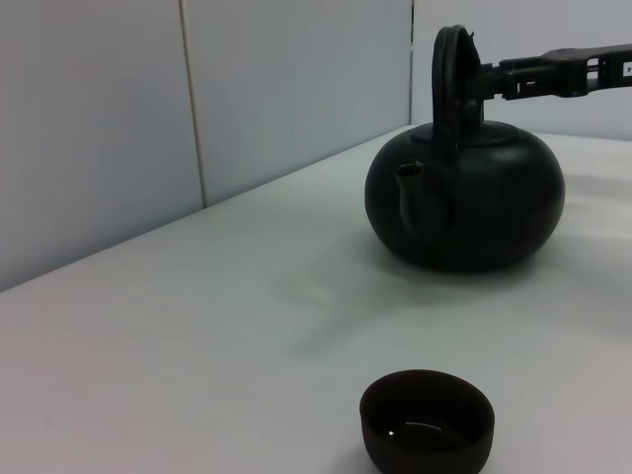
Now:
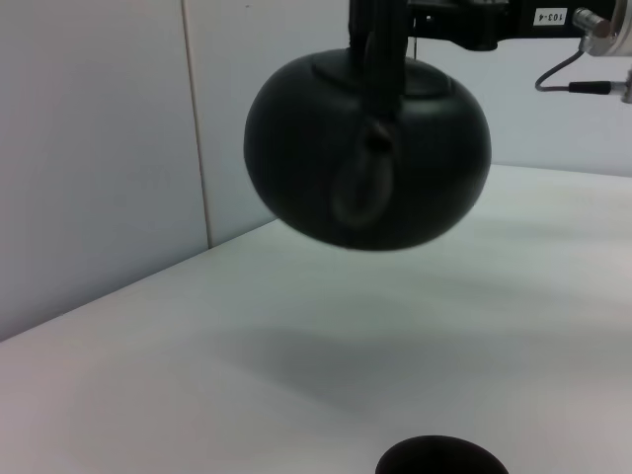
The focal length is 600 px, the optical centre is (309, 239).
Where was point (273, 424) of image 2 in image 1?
[264, 366]
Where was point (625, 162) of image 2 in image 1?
[621, 126]
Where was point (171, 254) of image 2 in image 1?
[166, 212]
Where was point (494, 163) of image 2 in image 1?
hidden
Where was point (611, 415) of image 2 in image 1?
[595, 357]
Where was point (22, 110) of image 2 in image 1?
[14, 61]
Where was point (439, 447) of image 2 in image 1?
[424, 381]
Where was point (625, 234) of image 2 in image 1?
[618, 193]
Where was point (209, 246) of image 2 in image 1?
[205, 206]
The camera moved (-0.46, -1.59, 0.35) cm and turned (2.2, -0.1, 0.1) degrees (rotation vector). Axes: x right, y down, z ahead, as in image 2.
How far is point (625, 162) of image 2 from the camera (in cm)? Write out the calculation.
Same point in image 1: (621, 126)
Lens distortion: small
With the camera's turn undone = (621, 126) rotated by (-2.2, 0.1, -0.1) degrees = (620, 149)
Disparity in y = 149 - 162 = -13 px
Pixels from centre = 149 - 239 = -90 px
Depth = (focal length * move down - pixels from centre * move ahead) / disparity = (600 * (-1.59) - (-90) * 0.35) / (-13) = (-954 - (-31.5)) / (-13) = -922.5 / (-13) = 71.0 cm
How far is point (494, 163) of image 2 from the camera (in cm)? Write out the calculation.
Same point in image 1: hidden, so can't triangulate
Depth by eye ~ 81.0 cm
